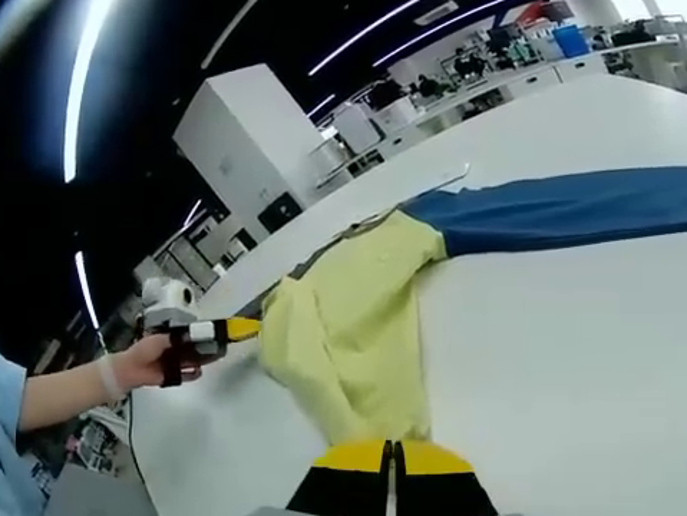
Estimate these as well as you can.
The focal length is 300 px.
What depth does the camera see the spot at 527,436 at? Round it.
10 cm

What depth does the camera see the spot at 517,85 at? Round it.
169 cm

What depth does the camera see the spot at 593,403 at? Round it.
9 cm

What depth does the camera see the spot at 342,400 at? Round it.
18 cm

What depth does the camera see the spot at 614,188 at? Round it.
17 cm

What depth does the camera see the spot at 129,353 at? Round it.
33 cm

